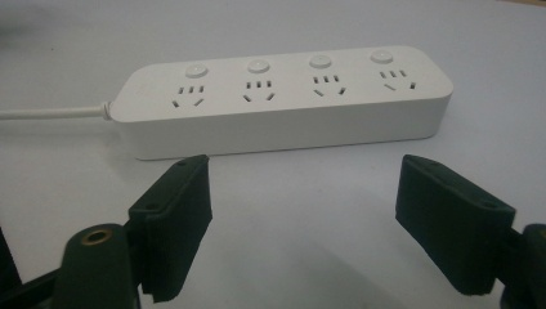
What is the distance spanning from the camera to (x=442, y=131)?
0.595 feet

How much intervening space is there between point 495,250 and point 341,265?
6.8cm

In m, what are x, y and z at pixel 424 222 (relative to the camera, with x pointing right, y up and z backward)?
(0.045, -0.020, -0.082)

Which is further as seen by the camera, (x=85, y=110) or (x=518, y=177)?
(x=85, y=110)

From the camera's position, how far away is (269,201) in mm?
149

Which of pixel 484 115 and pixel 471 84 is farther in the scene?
pixel 471 84

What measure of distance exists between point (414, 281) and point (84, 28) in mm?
426

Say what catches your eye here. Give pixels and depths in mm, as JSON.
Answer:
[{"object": "strip", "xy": [283, 97], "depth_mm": 161}]

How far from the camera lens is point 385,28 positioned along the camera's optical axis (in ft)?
0.983

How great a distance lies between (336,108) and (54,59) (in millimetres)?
299

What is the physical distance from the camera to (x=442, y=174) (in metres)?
0.079

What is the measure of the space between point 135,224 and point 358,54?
0.587ft

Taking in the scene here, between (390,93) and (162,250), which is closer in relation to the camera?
(162,250)

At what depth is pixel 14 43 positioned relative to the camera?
1.049 feet

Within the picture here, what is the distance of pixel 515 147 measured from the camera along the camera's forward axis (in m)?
0.169

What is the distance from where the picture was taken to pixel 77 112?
7.18 inches

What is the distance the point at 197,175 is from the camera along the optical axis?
0.276 feet

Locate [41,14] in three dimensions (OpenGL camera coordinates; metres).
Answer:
(-0.323, 0.195, -0.389)
